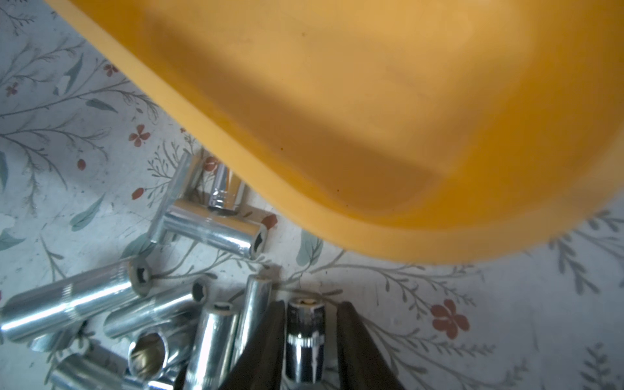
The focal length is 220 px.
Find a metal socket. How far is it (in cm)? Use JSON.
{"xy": [126, 286], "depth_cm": 10.1}
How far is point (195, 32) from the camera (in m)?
0.15
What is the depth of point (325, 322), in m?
0.10
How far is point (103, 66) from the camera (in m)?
0.16
